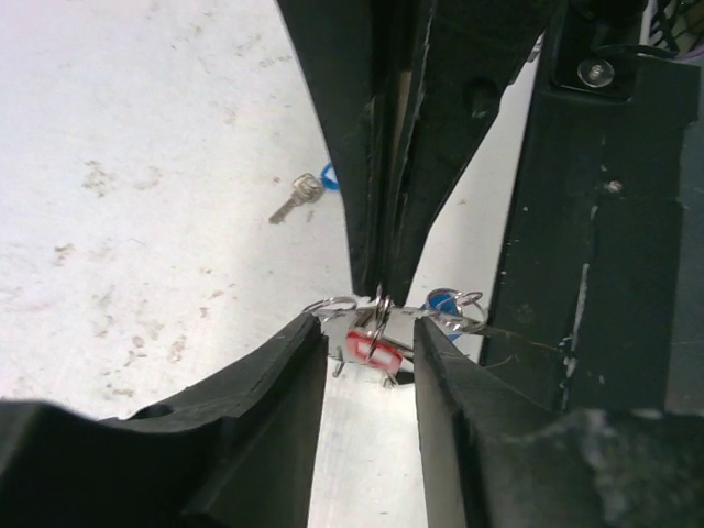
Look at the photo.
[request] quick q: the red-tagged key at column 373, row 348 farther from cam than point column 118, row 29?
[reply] no
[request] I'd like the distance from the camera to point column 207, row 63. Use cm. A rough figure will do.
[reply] 45 cm
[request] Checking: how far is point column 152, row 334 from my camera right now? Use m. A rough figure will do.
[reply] 0.38 m
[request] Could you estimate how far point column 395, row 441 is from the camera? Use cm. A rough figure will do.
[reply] 34 cm
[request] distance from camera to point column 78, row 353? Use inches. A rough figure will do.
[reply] 15 in
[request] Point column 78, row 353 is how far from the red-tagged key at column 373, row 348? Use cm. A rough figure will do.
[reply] 31 cm
